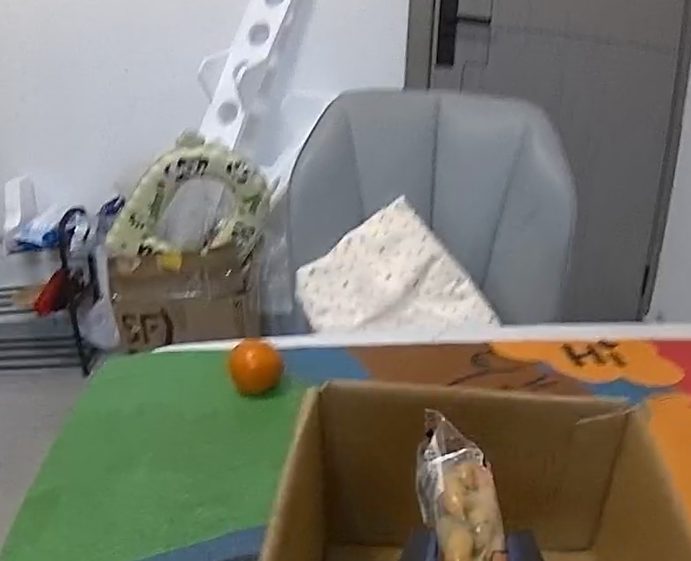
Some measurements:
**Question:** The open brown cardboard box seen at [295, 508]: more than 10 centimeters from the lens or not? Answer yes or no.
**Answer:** yes

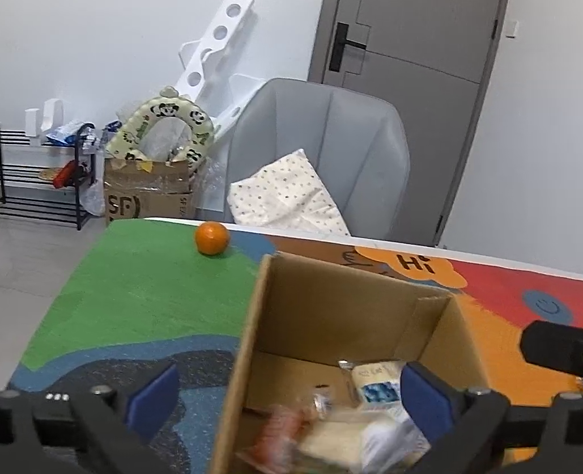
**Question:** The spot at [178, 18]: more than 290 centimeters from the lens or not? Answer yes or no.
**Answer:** no

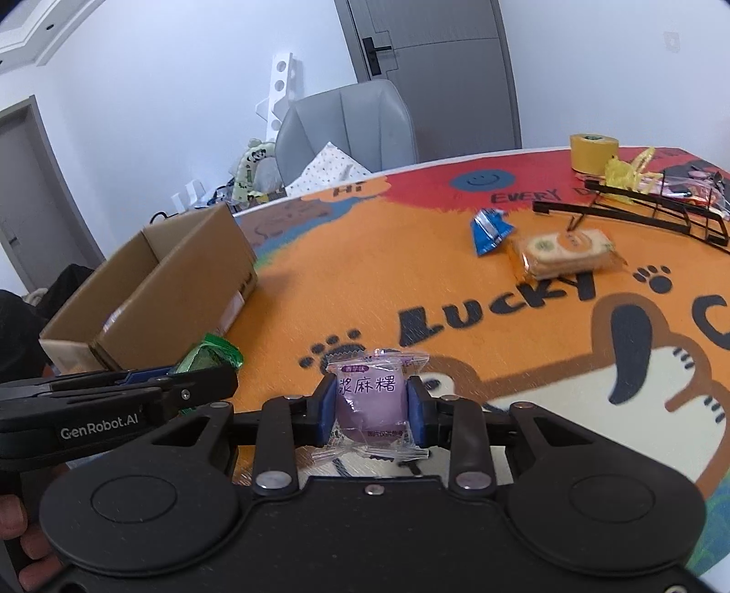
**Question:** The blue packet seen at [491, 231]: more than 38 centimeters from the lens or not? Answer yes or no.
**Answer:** no

